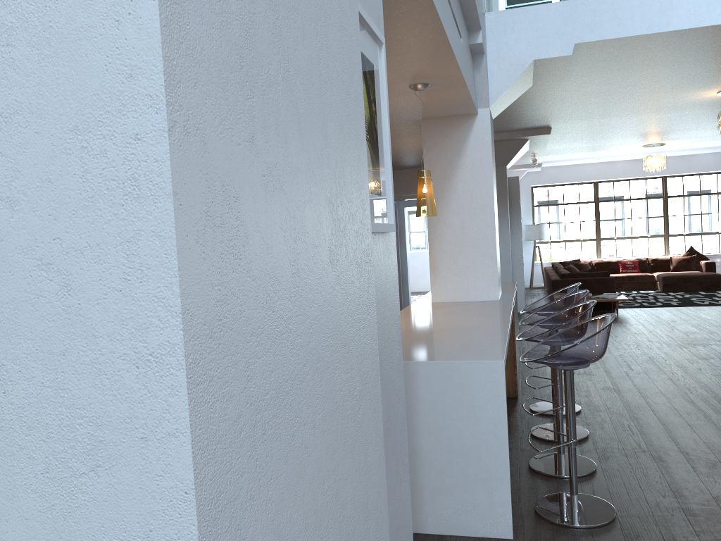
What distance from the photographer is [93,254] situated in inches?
18.5

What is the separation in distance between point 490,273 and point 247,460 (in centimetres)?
511

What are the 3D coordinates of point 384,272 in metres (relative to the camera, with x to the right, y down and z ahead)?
(0.06, 0.00, 1.57)

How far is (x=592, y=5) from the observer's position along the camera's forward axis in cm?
516

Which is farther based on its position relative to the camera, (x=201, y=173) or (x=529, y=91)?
(x=529, y=91)

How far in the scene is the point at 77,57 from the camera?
1.52 feet

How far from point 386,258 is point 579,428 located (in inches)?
137

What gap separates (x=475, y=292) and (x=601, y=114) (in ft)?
14.8

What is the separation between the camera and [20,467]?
501mm

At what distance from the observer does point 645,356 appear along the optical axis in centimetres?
684

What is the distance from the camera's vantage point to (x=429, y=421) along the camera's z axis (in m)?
3.04

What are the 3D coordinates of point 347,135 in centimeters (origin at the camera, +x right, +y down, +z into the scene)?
(-2, -20, 91)

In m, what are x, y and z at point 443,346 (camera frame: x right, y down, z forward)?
(0.45, 0.41, 3.40)

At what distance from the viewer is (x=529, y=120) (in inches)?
346

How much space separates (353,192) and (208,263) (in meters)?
0.46

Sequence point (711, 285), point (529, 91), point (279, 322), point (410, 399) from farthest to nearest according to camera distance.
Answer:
point (711, 285), point (529, 91), point (410, 399), point (279, 322)

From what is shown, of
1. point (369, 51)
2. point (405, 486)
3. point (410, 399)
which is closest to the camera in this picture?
point (369, 51)

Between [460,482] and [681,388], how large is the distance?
3371mm

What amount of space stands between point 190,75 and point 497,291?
17.1ft

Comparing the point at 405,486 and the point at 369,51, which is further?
the point at 405,486

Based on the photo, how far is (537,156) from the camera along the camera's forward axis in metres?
13.2

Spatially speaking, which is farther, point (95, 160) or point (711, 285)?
point (711, 285)

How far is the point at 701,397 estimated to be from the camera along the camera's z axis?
5143 millimetres
